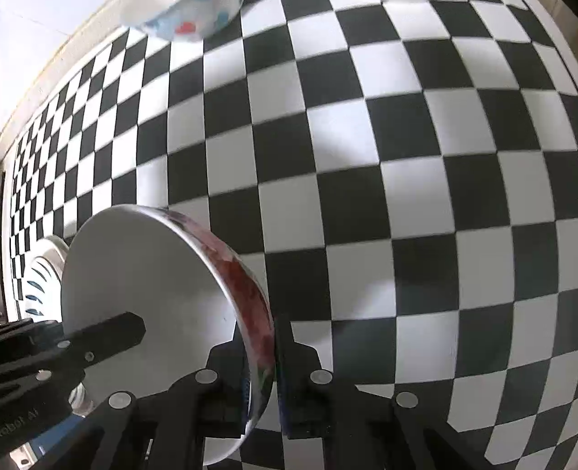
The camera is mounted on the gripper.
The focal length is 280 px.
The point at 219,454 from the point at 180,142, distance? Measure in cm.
22.5 centimeters

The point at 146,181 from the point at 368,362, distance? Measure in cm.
23.4 centimeters

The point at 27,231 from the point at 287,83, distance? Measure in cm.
48.2 centimeters

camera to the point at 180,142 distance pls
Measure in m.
0.218 meters

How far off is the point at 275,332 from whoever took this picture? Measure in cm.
10.6 centimeters

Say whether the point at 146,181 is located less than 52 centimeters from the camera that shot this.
Yes

